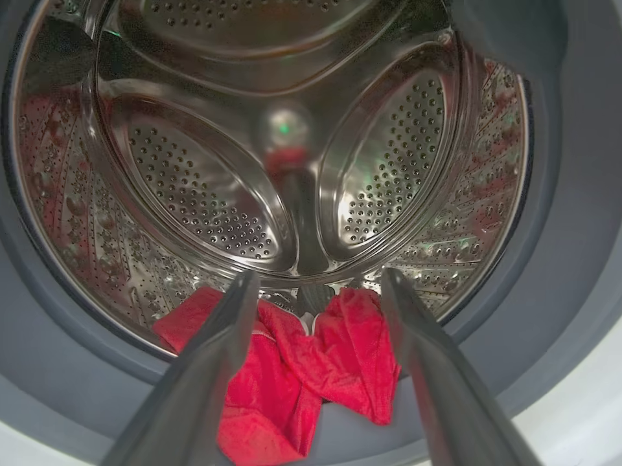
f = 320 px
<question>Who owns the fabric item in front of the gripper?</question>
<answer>Can't tell from the photo</answer>
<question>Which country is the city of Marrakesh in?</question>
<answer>Marrakesh is in Morocco.</answer>
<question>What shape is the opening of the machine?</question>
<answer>Round, like a circle</answer>
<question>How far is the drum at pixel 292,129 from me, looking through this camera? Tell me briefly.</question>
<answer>Estimated at 412 mm.</answer>
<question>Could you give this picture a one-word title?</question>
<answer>Laundry</answer>
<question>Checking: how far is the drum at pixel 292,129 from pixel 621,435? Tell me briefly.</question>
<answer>That's roughly 408 mm.</answer>
